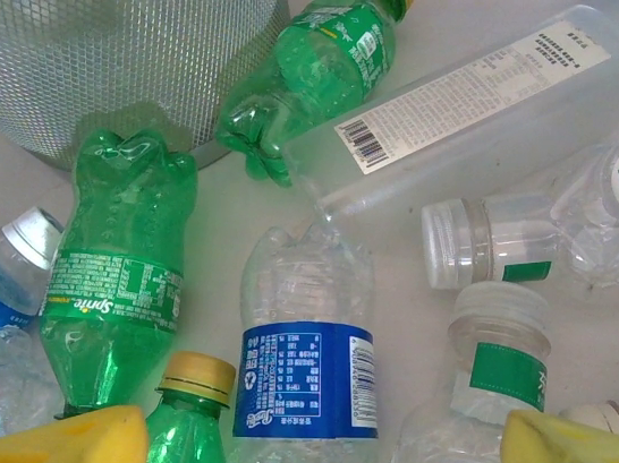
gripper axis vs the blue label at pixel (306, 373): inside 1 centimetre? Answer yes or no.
No
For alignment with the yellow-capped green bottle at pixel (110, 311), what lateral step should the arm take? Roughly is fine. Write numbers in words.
Left: nine centimetres
